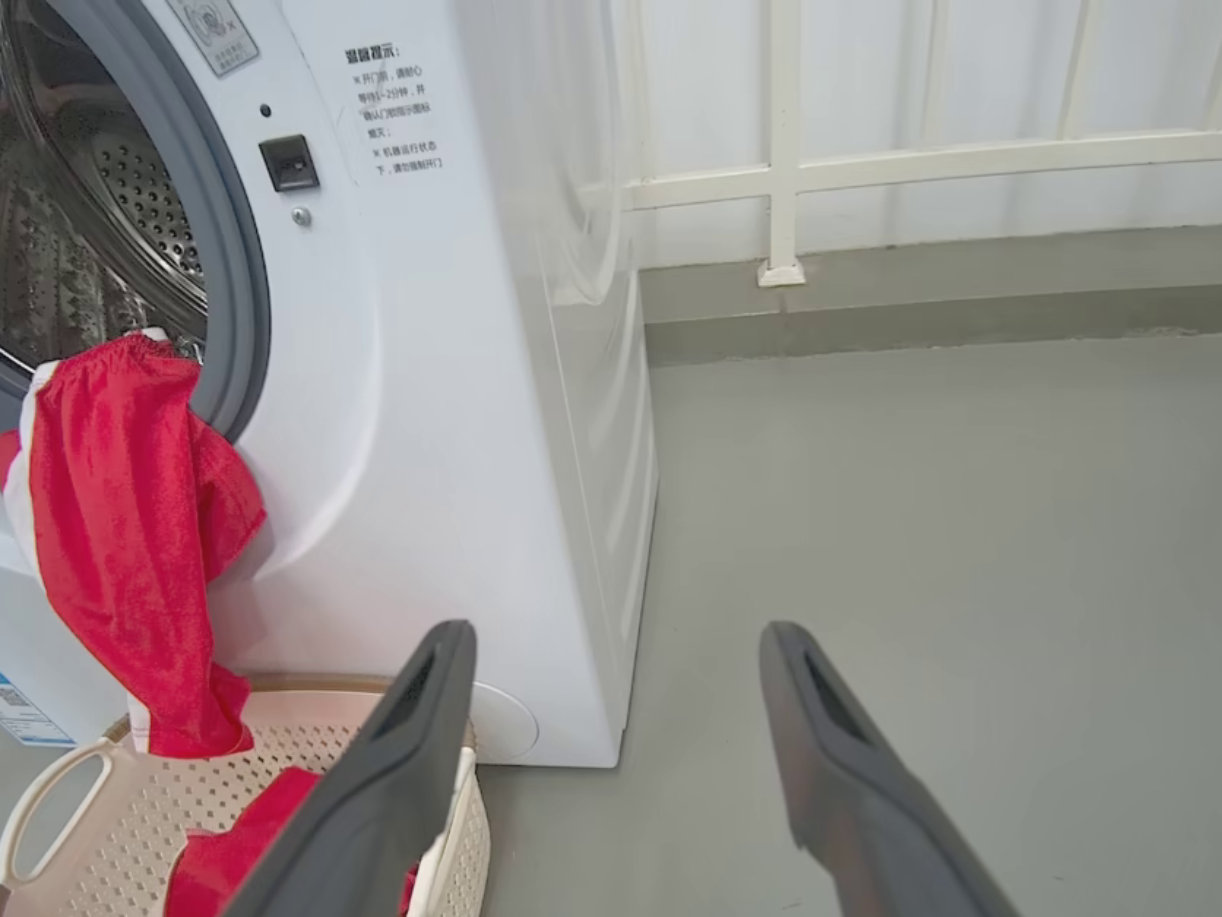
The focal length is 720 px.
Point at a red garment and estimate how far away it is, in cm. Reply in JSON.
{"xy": [130, 495], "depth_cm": 39.8}
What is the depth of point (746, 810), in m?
0.533
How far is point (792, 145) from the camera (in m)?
1.009
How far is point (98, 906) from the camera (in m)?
0.481
